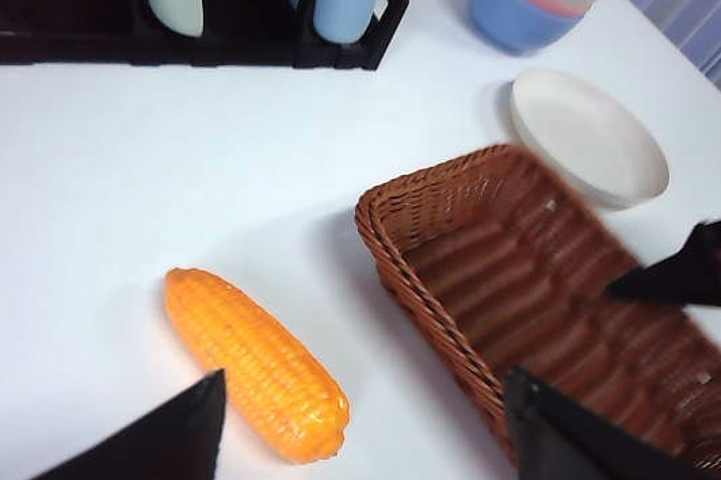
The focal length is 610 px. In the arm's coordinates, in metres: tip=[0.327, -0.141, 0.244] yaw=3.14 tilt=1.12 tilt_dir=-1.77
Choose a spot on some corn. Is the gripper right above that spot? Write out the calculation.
Corn: at (255, 364)
Spot straight below the gripper: below the picture
Error right in the picture ≈ 0.005 m
Error up in the picture ≈ 0.110 m
Picture right, in the arm's axes = (cos(yaw), sin(yaw)) = (cos(3.14), sin(3.14)) = (-1.000, 0.002)
Picture up, in the arm's axes = (-sin(yaw), cos(yaw)) = (-0.002, -1.000)
Move = error right × picture right + error up × picture up = 0.005 × (-1.000, 0.002) + 0.110 × (-0.002, -1.000) = (-0.005, -0.110) m
Goal = tip + move = (0.327, -0.141) + (-0.005, -0.110) = (0.322, -0.251) m
Distance to move = √((-0.005)² + (-0.110)²) = 0.110 m
Lined up (within 0.02 m)? 0.110 ≥ 0.02, so no
